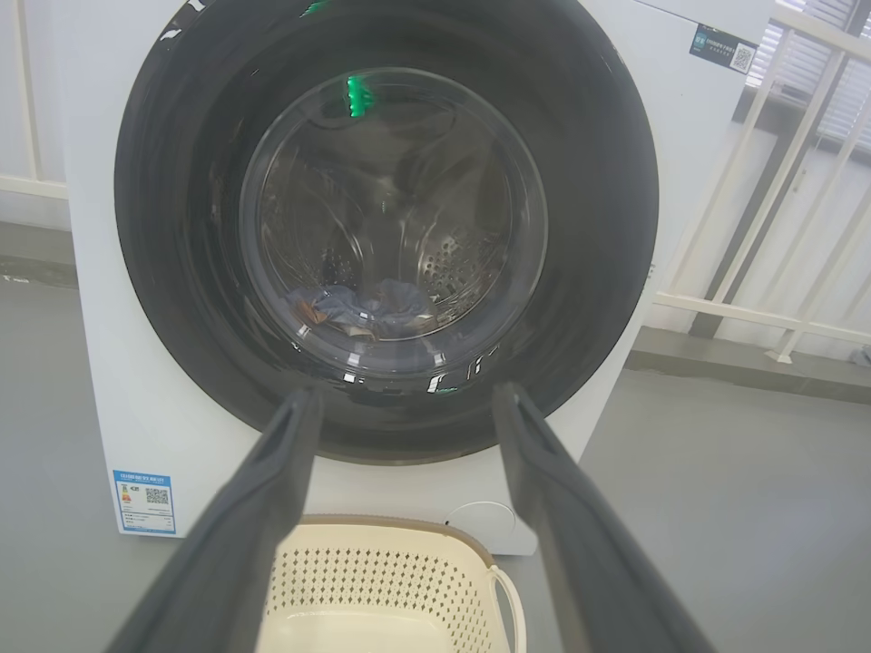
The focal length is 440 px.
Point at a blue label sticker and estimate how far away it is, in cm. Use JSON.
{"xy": [142, 491], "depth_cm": 53.6}
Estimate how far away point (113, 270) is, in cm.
40.9
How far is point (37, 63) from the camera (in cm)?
96.8
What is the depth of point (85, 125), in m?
0.351
